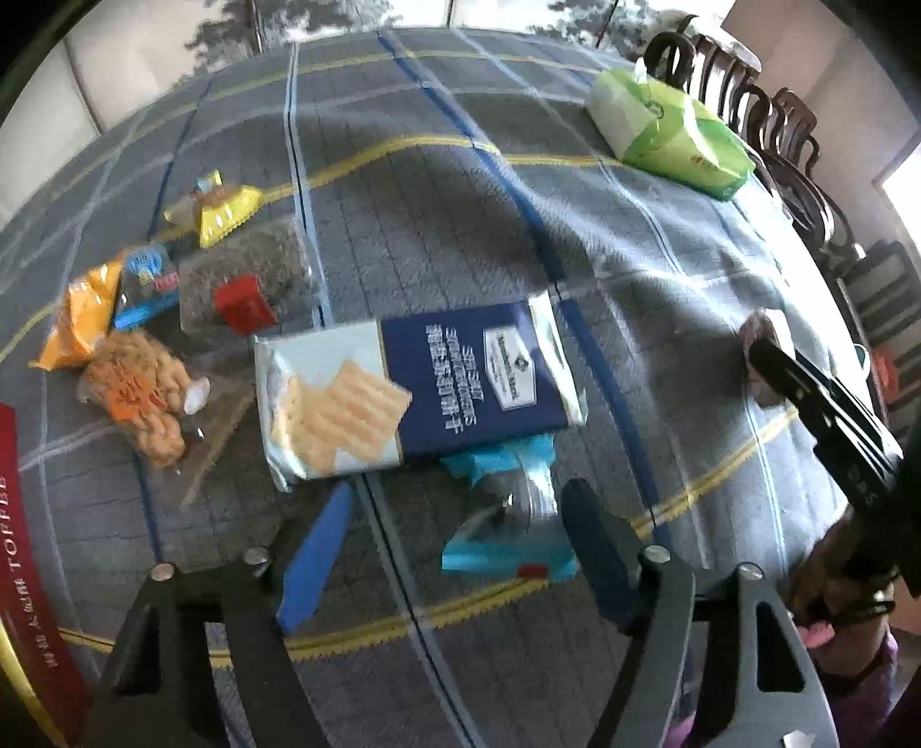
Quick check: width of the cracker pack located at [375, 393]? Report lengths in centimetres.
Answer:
5.0
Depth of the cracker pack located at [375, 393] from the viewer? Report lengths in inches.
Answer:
4.5
